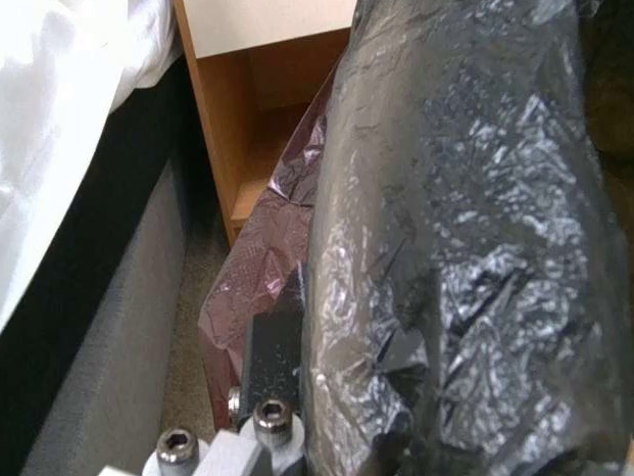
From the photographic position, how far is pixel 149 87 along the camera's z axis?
606mm

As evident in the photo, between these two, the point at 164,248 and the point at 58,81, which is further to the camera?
the point at 164,248

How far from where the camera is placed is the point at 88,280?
0.477m

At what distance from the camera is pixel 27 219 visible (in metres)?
0.235

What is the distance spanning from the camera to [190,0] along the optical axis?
1.857 feet

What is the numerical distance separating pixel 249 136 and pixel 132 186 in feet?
1.172

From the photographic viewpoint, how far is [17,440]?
377 mm

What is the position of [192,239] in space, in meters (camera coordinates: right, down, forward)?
(-0.210, 0.002, 0.821)

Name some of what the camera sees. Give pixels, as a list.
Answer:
- black bag liner (462, 225)

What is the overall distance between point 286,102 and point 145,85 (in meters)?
0.452

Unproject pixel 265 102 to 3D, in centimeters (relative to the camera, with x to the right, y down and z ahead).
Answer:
(-10.3, -20.0, 98.3)

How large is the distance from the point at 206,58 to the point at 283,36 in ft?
0.444

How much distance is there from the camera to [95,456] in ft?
1.468

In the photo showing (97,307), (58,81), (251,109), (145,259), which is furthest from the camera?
(251,109)

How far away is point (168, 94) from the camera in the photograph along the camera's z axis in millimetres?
678

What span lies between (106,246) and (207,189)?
0.380m

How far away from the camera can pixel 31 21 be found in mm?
311

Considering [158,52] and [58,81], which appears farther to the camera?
[158,52]
